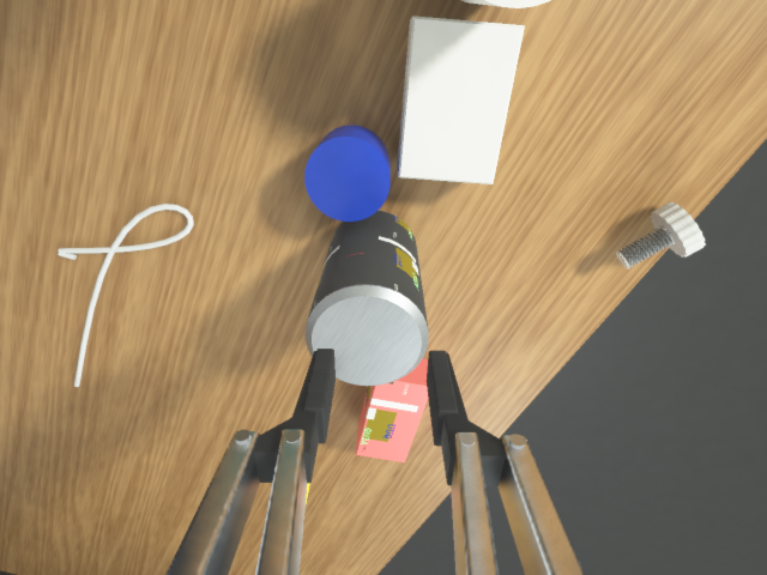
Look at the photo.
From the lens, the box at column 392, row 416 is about thirty-seven centimetres away.
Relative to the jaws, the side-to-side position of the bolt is twenty centimetres right.
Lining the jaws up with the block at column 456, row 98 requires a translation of four centimetres right and nine centimetres up.
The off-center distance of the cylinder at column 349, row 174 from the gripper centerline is two centimetres left.
